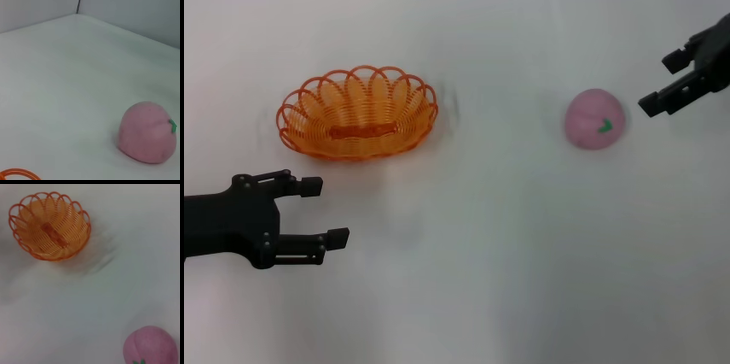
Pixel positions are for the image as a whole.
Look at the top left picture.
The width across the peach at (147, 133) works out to six centimetres.
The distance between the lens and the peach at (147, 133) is forty-three centimetres.
